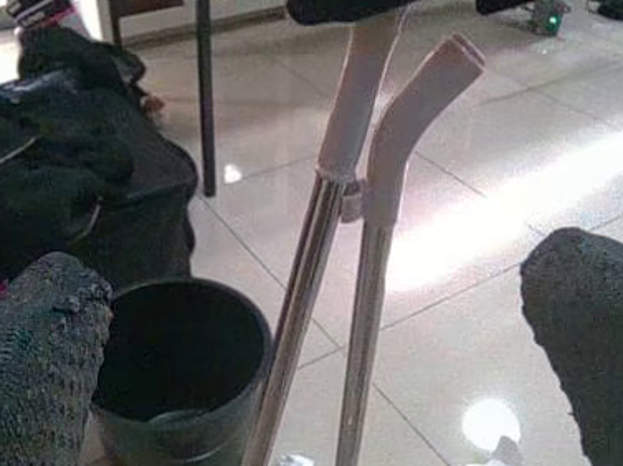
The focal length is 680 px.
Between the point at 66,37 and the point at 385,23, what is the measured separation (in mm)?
1277

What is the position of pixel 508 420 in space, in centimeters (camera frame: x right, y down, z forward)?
(30.3, 29.0, 105.9)

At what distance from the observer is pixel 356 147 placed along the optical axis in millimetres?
343

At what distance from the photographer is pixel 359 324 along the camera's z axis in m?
0.438

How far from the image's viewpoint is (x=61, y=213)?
975 millimetres

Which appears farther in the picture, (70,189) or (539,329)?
(70,189)

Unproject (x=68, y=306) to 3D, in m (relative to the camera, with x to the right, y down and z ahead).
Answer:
(-0.030, 0.009, 0.081)

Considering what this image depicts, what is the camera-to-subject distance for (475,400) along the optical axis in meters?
1.086

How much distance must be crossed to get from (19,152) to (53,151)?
54 mm

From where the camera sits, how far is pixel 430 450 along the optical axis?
101.2 centimetres

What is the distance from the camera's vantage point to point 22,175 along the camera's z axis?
0.978 meters

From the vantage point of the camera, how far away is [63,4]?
1.411m

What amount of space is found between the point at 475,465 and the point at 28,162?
0.803 meters

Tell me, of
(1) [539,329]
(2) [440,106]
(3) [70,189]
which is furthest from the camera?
(3) [70,189]

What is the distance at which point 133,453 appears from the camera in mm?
798

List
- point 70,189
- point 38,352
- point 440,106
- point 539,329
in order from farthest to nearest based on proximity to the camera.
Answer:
point 70,189 → point 440,106 → point 539,329 → point 38,352

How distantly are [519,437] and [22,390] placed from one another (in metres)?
1.070

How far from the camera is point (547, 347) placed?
0.101 metres

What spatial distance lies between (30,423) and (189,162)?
113.5 cm

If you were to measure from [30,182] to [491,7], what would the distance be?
2.808ft

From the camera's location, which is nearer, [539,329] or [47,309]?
[47,309]

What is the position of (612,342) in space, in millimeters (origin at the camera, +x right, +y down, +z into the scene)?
(36, 13, 84)

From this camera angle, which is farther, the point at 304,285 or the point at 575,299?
the point at 304,285
